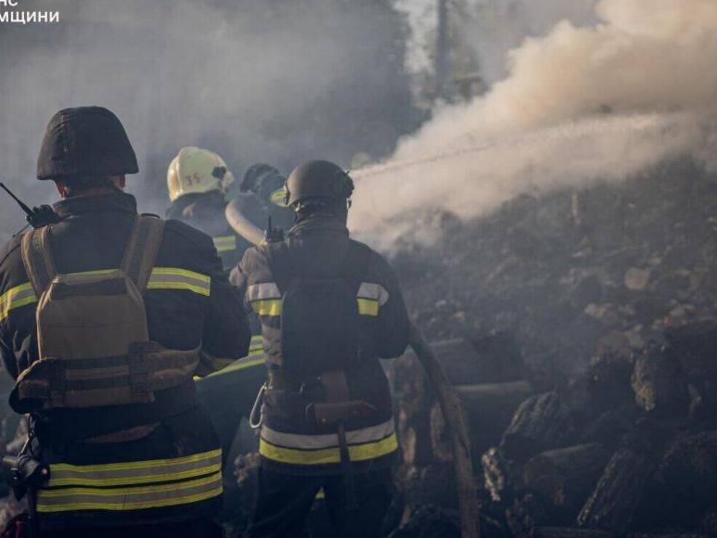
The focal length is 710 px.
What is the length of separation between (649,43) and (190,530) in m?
7.96

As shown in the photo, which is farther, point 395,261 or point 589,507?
point 395,261

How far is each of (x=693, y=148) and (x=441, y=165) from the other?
3028 millimetres

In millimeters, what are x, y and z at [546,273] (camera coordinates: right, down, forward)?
(2110, 46, 8011)

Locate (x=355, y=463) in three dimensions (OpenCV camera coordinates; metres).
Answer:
(-0.01, 0.93, 3.41)

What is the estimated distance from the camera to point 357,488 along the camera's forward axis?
11.2ft

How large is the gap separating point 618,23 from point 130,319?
826 centimetres

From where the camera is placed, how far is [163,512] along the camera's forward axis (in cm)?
252

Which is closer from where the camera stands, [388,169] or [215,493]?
[215,493]

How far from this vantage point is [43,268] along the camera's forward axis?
2.50 meters

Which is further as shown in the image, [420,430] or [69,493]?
[420,430]

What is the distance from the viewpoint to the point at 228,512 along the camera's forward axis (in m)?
5.36

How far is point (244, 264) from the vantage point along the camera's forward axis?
3.79 m

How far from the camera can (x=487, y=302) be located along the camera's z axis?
7.73 metres

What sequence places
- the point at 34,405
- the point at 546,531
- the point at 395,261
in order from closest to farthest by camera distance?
the point at 34,405
the point at 546,531
the point at 395,261

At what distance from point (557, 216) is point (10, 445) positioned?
6300 mm

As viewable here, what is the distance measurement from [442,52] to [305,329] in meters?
16.8

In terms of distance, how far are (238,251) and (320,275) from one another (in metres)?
1.99

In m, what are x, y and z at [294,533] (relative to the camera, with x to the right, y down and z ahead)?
(-0.31, 1.28, 3.44)

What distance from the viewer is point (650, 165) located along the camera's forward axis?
8481mm

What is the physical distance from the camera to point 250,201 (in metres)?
5.64

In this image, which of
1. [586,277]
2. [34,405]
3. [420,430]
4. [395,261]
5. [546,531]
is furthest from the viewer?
[395,261]

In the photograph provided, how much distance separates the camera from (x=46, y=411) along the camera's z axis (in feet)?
8.30
